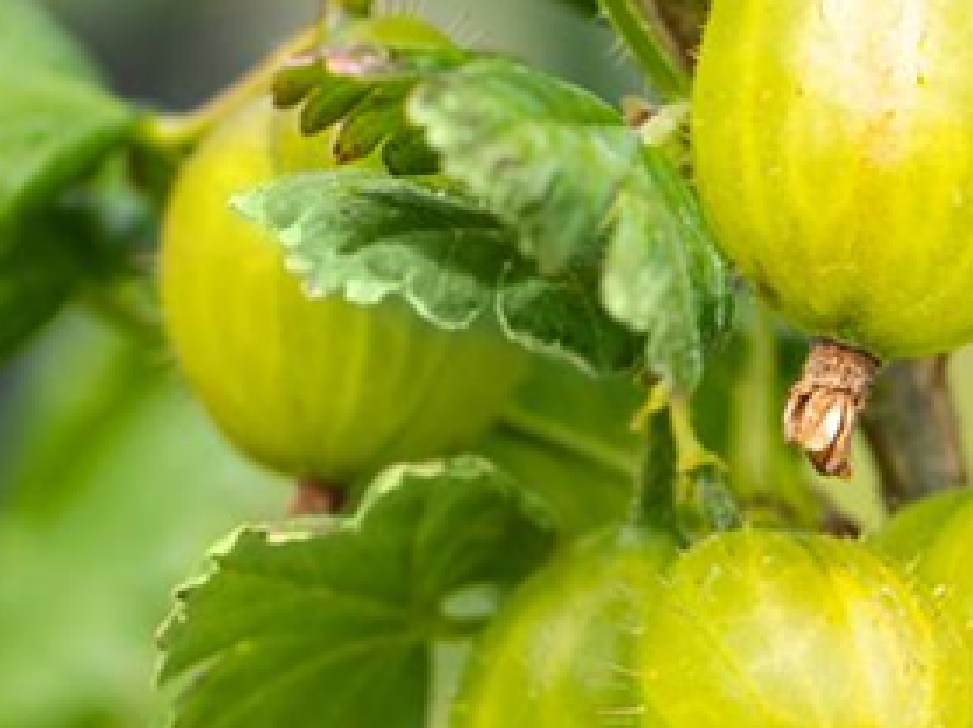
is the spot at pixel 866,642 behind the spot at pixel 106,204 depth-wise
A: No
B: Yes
A: No
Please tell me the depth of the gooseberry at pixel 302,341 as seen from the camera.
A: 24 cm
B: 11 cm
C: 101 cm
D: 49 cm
A: 24 cm
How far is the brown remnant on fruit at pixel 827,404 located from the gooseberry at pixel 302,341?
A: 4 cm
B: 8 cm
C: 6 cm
A: 4 cm
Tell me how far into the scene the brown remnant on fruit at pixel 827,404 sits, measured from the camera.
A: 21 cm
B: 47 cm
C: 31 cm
A: 21 cm
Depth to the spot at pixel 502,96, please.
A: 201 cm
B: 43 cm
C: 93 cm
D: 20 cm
D: 20 cm
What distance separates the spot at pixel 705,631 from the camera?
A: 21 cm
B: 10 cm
A: 21 cm
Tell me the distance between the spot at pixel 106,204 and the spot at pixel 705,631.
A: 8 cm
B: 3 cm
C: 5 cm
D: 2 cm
A: 8 cm
